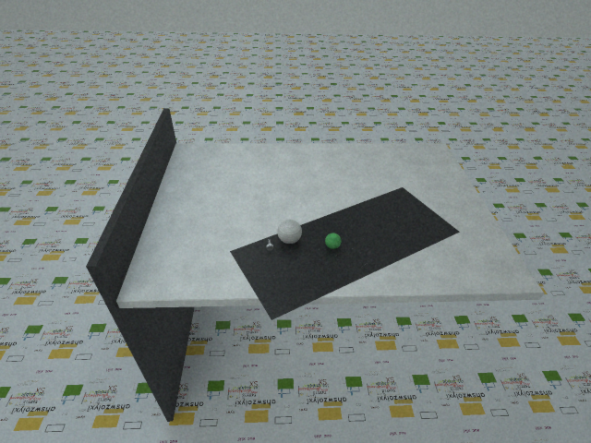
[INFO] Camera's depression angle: 42°
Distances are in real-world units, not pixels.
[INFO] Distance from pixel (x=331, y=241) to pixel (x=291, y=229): 112 millimetres
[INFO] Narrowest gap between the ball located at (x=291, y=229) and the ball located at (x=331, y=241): 66 millimetres
